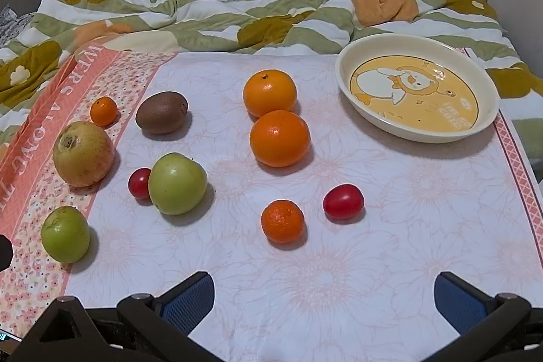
Which side of the photo, bottom or top, should a crop start from so that the round orange fruit at <271, 89> disappears before the green apple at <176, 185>? Top.
Tapping the green apple on its left side as the camera sees it: will that move the green apple away from the round orange fruit at <271, 89>? No.
Would it be wrong to deny that the red tomato at <344, 202> is to the left of the green apple, from the camera's perspective? No.
